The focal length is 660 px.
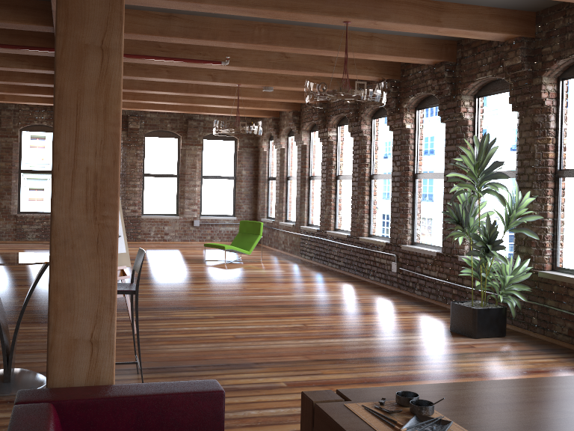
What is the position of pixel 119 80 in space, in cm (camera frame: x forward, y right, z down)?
(288, -74, -60)

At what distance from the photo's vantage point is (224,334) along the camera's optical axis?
21.8 feet

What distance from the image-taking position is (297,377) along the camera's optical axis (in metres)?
5.23

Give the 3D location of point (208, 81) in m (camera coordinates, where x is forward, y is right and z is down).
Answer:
(10.37, -1.25, -2.13)

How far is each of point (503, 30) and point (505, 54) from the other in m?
0.38

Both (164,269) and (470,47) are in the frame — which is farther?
(164,269)

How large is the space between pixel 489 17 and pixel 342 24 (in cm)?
155

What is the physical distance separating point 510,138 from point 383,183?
319 centimetres

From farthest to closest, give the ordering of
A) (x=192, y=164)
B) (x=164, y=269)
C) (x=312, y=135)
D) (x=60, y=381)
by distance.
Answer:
1. (x=192, y=164)
2. (x=312, y=135)
3. (x=164, y=269)
4. (x=60, y=381)

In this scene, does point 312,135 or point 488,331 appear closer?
point 488,331

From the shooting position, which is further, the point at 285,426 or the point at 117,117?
the point at 285,426

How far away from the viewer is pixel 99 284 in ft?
9.50

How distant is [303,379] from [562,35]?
4.27 m

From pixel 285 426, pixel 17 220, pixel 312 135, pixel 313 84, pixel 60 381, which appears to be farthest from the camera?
pixel 17 220

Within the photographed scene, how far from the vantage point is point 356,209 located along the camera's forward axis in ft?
37.1

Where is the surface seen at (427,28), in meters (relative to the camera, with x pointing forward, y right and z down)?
(6.72, 1.42, -1.89)

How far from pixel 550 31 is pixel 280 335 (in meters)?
4.11

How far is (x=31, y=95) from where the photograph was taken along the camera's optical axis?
40.8ft

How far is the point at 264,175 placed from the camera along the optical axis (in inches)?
661

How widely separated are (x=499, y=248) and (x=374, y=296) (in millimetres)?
2841

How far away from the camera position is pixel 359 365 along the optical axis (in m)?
5.66

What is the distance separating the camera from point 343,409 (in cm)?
283

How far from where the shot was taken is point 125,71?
32.7ft
